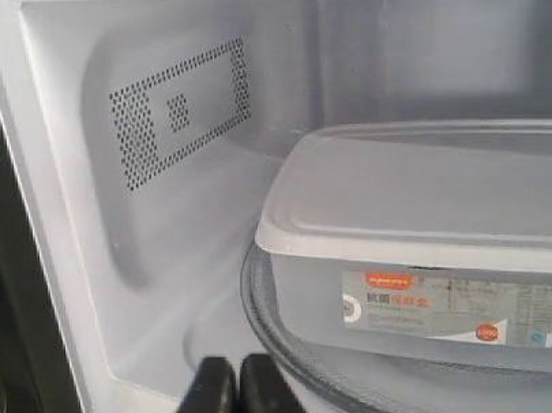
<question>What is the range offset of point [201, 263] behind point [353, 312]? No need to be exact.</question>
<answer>by 108 mm</answer>
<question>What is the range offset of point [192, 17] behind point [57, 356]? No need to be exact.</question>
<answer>by 88 mm</answer>
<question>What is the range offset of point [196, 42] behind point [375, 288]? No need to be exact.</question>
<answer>by 128 mm</answer>
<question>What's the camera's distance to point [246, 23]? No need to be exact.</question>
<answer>Somewhere near 446 mm.</answer>
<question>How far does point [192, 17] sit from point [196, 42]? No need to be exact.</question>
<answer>The distance is about 16 mm.</answer>
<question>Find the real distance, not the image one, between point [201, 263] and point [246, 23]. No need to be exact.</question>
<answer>Best guess: 166 mm.</answer>
